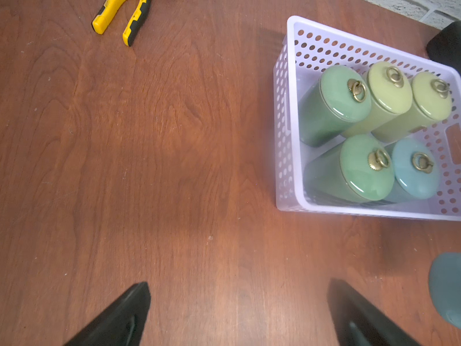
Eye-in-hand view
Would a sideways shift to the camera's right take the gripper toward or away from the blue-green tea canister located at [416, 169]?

Toward

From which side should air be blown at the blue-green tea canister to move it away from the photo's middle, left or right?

Left

